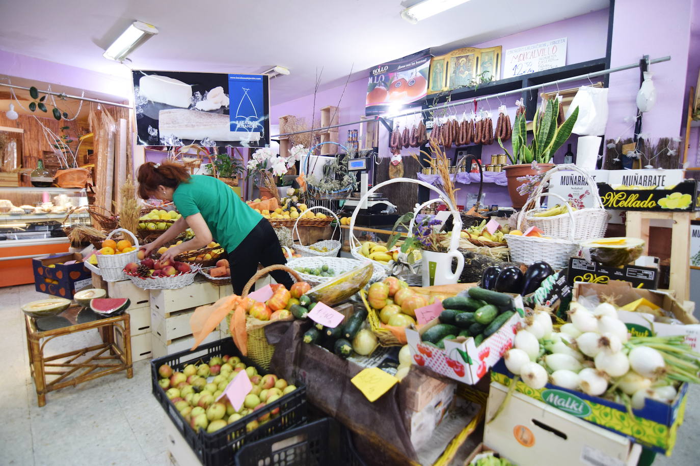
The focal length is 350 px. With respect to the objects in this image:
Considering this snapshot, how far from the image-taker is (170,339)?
260cm

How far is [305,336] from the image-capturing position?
123 centimetres

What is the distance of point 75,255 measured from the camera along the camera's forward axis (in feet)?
11.7

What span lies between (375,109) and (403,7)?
219cm

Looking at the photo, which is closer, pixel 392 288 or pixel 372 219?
pixel 392 288

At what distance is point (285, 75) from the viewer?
6684 millimetres

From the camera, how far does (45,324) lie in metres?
2.20

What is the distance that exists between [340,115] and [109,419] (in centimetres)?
644

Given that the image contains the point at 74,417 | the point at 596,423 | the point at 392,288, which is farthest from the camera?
the point at 74,417

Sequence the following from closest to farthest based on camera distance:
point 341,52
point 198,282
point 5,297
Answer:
point 198,282, point 5,297, point 341,52

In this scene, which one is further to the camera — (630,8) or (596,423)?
(630,8)

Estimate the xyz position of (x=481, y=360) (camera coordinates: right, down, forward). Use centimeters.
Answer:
(35, 34, 93)

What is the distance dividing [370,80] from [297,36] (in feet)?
5.62

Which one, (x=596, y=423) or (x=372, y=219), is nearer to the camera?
(x=596, y=423)

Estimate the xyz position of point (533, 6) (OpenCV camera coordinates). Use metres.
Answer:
(2.12, -2.61, 3.99)

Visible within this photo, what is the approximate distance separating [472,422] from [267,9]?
4.66 metres

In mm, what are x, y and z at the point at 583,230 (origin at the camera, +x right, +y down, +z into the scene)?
(1337, -16, 1984)

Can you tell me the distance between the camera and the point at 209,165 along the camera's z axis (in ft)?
18.4

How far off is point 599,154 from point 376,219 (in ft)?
8.29

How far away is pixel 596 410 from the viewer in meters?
0.84

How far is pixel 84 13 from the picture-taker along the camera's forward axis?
167 inches

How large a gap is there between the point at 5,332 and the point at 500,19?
632cm

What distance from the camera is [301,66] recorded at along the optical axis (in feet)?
20.2
